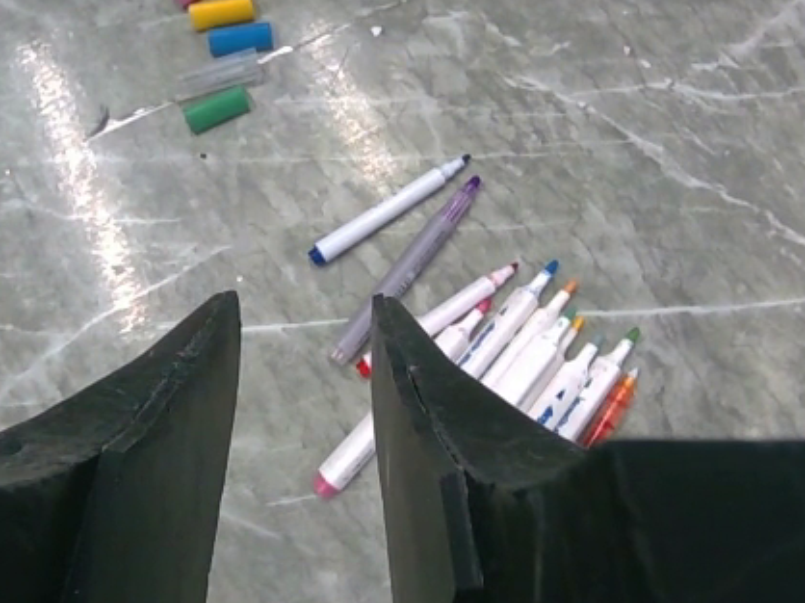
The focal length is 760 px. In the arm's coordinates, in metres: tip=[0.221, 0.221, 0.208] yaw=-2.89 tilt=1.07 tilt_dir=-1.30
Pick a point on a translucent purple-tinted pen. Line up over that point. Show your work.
Translucent purple-tinted pen: pixel (443, 222)
Spot straight below the gripper: (335, 346)
Gap right in the picture ≈ 0.049 m
Gap up in the picture ≈ 0.055 m
Picture right, in the arm's axes = (cos(yaw), sin(yaw)) = (cos(-2.89), sin(-2.89)) = (-0.969, -0.249)
Picture up, in the arm's axes = (-sin(yaw), cos(yaw)) = (0.249, -0.969)
Move = gap right · picture right + gap up · picture up = 0.049 · (-0.969, -0.249) + 0.055 · (0.249, -0.969) = (-0.034, -0.065) m
Target = tip + move = (0.221, 0.221) + (-0.034, -0.065) = (0.187, 0.156) m
Length of the move = √((-0.034)² + (-0.065)²) = 0.073 m
Lined up already (within 0.02 m)? 0.073 ≥ 0.02, so no
